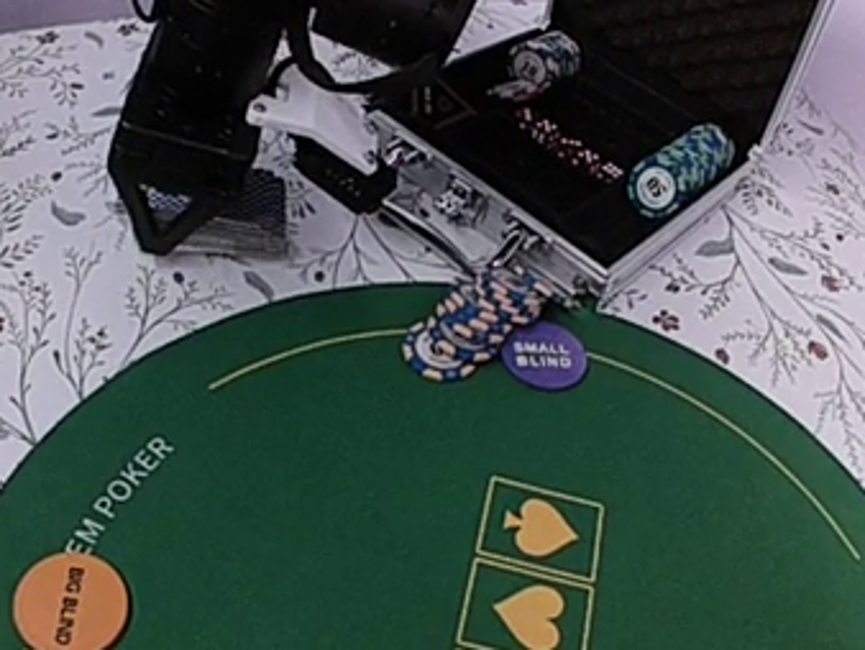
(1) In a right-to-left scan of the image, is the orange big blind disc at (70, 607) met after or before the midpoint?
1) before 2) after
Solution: 2) after
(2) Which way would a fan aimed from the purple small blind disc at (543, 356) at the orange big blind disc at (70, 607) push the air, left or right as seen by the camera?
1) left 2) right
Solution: 1) left
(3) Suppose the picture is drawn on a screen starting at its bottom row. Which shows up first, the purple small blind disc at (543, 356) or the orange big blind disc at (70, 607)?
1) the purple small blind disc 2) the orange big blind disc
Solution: 2) the orange big blind disc
